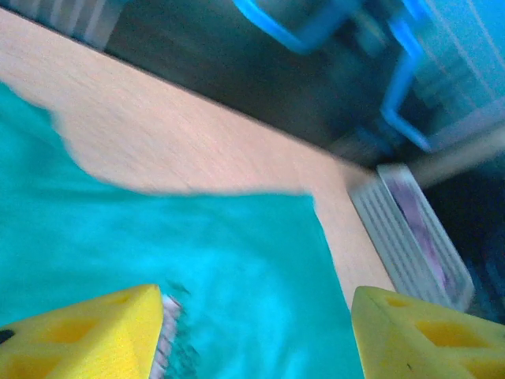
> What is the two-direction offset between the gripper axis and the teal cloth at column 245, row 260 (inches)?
left 0.6, down 7.1
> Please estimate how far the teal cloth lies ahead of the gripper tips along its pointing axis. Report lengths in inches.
9.2
